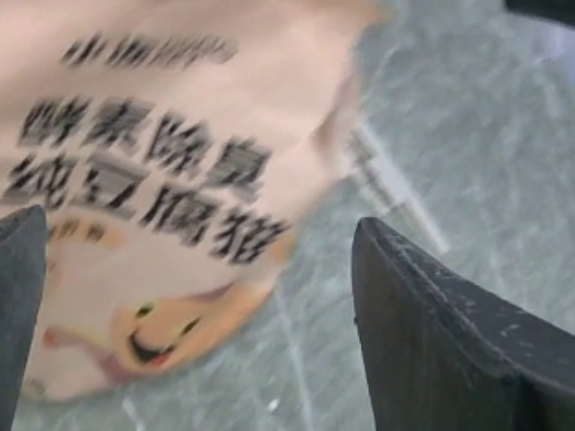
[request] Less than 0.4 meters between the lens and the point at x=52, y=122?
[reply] yep
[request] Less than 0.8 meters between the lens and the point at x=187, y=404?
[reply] yep
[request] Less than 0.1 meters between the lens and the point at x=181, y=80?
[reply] nope
